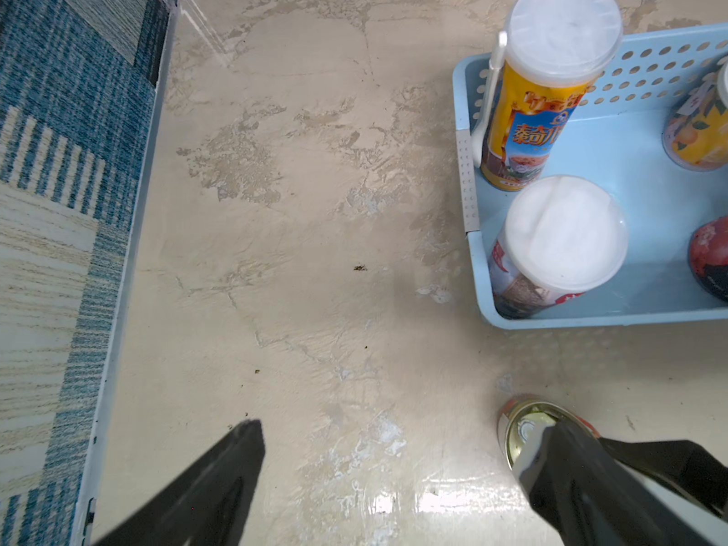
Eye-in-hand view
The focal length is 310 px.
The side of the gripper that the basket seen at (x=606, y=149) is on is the right.
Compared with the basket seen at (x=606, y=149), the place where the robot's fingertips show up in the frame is lower.
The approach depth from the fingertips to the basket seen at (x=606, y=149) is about 10.4in.
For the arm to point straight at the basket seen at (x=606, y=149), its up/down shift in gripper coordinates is 1.8in up.
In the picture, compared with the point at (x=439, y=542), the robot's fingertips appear higher.
